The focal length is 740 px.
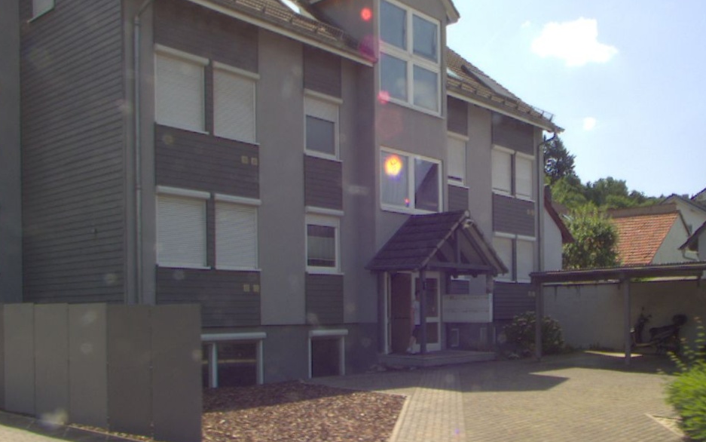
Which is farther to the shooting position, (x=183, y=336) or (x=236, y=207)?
(x=236, y=207)

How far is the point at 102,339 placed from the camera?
29.0 feet

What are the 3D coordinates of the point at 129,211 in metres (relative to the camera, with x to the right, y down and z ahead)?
(-4.11, -0.13, 14.37)

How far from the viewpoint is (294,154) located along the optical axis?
17.3m

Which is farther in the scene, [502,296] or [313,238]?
[502,296]

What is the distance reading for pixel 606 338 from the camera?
22764mm

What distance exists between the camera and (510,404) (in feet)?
35.4

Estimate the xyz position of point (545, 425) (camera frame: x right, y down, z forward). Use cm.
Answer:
(249, 252, 917)

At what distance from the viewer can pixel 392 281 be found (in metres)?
21.3

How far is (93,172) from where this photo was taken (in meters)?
15.2

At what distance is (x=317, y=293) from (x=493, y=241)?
300 inches

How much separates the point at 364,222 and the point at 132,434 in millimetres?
10759

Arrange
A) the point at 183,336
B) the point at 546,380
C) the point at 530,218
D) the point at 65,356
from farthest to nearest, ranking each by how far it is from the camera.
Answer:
the point at 530,218
the point at 546,380
the point at 65,356
the point at 183,336

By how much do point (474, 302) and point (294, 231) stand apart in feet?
17.1

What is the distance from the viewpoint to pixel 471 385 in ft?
43.4

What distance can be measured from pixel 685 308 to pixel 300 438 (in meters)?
16.4

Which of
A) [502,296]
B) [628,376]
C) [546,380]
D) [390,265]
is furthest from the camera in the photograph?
[502,296]

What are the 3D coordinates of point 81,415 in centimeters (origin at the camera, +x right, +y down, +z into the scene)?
(-326, 227, 910)

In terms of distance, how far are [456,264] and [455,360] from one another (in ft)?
10.3

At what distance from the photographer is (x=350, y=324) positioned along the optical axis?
59.8 ft

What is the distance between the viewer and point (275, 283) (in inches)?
654

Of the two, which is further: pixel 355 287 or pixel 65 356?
pixel 355 287

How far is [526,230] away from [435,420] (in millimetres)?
15631
